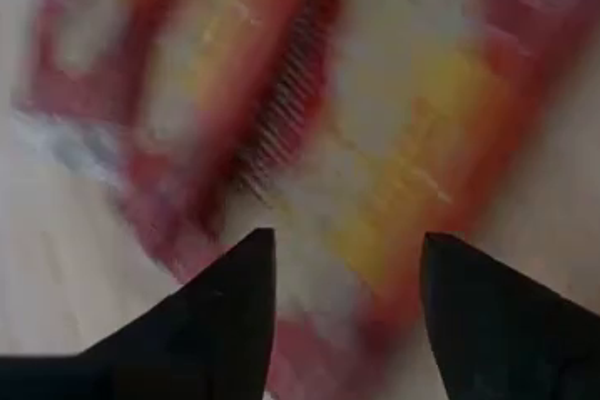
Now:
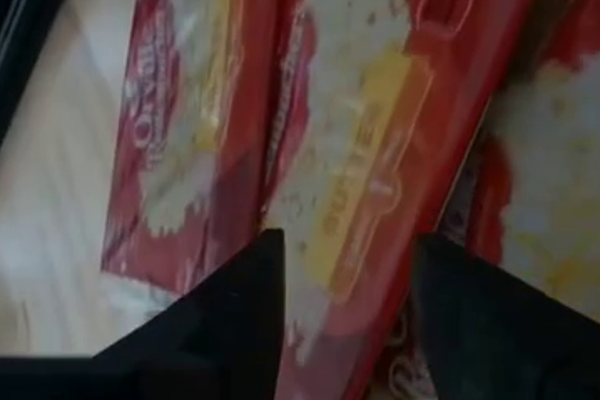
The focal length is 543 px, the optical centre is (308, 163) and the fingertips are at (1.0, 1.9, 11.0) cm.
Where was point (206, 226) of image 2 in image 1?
[111, 62]
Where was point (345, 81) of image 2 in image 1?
out of view
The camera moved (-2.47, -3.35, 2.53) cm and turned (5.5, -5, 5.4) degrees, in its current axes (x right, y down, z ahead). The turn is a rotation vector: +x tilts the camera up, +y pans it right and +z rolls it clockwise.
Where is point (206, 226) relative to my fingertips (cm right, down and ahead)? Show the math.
In image 1: (111, 62)
Lens distortion: small
With the camera's turn undone = (111, 62) rotated by (-5.5, 5, -5.4) degrees = (159, 133)
Shift in y = 133 − 226 = -93 px
Pixels from centre = 133 − 163 = -30 px
Depth = (focal length × move down − pixels from centre × move ahead) ÷ shift = (543 × (-3.35) − (-30) × 2.53) ÷ (-93) = (-1819.05 − (-75.9)) ÷ (-93) = -1743.15 ÷ (-93) = 18.7 cm
Right of the camera = (x − centre x) × depth ÷ focal length = (206 − 308) × 18.7 ÷ 543 = -3.5 cm
Down from the camera = (y − centre y) × depth ÷ focal length = (226 − 163) × 18.7 ÷ 543 = 2.2 cm
From the fingertips = (right, down, depth) − fingertips = (-3.5, 2.2, 18.7) − (1.0, 1.9, 11.0) = (-4.5, 0.3, 7.7) cm
Would the fingertips close on that exact spot? no
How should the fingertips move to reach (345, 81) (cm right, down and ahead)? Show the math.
In image 1: out of view, so can't triangulate
Depth by eye ≈ 15.0 cm
Right of the camera = (x − centre x) × depth ÷ focal length = (345 − 308) × 15.0 ÷ 543 = 1.0 cm
Down from the camera = (y − centre y) × depth ÷ focal length = (81 − 163) × 15.0 ÷ 543 = -2.3 cm
From the fingertips = (right, down, depth) − fingertips = (1.0, -2.3, 15.0) − (1.0, 1.9, 11.0) = (0.0, -4.2, 4.0) cm
Would the fingertips close on that exact spot? no
